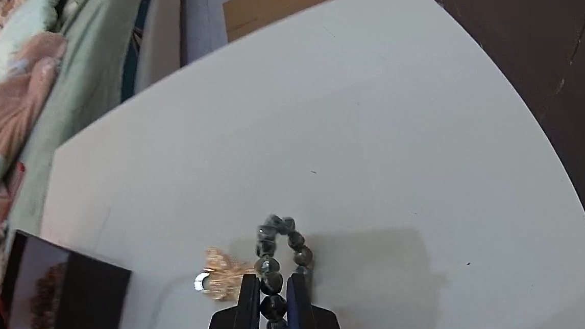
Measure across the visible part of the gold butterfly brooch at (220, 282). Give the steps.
Actual span ≈ 2.7 cm
Edges: (214, 298), (232, 257)
Span in pixels = √((232 − 214)² + (298 − 257)²) = 45 px
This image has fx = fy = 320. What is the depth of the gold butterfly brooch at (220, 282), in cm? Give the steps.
Depth = focal length × actual span / span in pixels = 320 × 2.7 / 45 = 19.2 cm
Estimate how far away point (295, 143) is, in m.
0.197
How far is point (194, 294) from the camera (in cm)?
18.7
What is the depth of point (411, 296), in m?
0.139
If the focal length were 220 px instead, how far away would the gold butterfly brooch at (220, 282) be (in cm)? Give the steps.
Depth = focal length × actual span / span in pixels = 220 × 2.7 / 45 = 13.2 cm
